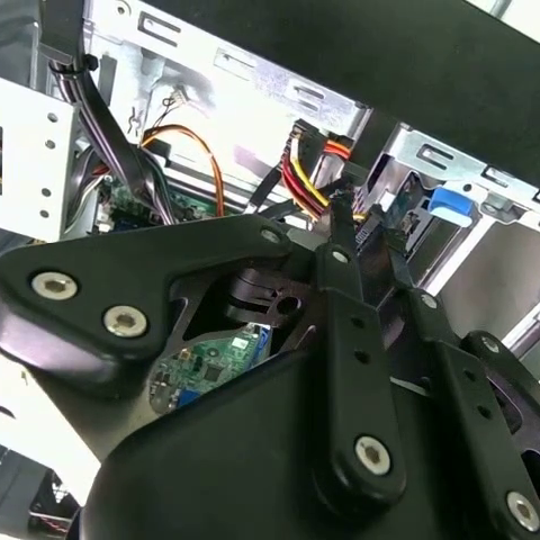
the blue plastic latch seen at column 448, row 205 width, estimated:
11 millimeters
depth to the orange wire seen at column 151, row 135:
285 millimeters
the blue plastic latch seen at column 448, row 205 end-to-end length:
16 millimeters
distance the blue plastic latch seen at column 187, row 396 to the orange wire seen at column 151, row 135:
280 millimeters
